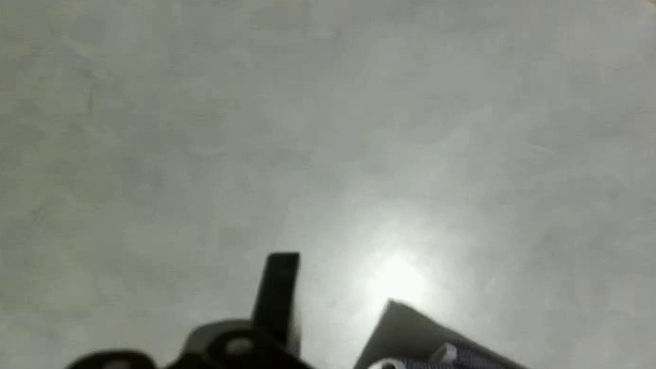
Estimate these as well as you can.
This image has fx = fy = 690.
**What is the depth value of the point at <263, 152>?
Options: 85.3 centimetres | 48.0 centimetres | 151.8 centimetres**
48.0 centimetres

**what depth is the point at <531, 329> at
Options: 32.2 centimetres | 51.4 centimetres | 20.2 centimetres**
51.4 centimetres

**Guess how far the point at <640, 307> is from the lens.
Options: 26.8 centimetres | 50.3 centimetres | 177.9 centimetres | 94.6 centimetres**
50.3 centimetres

